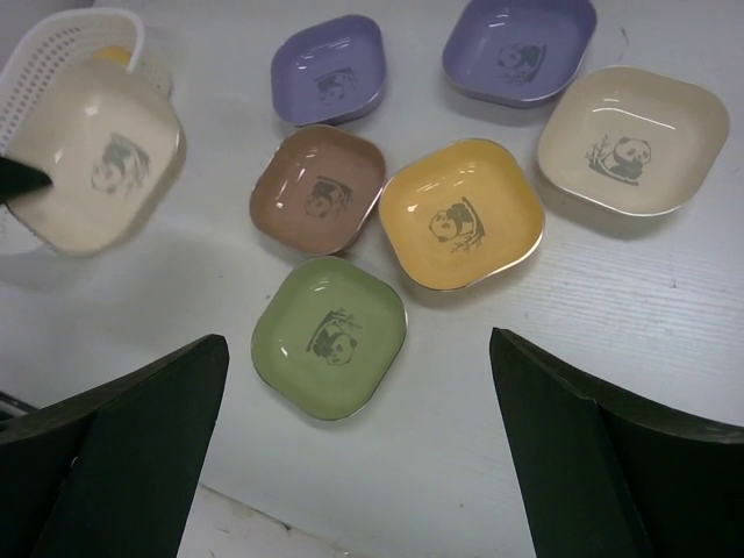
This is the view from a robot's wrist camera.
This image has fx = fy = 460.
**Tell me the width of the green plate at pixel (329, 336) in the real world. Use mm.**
About 135 mm.

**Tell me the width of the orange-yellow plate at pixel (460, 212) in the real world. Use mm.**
About 142 mm.

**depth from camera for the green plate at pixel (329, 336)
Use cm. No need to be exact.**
About 47 cm.

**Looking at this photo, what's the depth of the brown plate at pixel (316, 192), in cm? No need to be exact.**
About 53 cm.

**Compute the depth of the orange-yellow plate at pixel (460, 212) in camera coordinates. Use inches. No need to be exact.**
About 19 in.

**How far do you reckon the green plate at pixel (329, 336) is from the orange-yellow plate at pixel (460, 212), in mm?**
About 186 mm.

